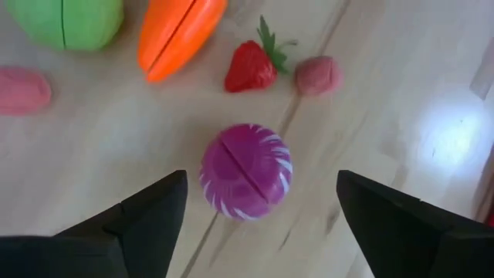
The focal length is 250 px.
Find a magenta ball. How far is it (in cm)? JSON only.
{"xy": [245, 169], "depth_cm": 13.1}
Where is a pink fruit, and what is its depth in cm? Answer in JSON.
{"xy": [318, 72], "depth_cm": 16.7}
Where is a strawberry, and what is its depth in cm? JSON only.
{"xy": [258, 61], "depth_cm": 15.4}
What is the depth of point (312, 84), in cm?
17.1
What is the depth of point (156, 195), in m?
0.08
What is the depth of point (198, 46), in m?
0.15
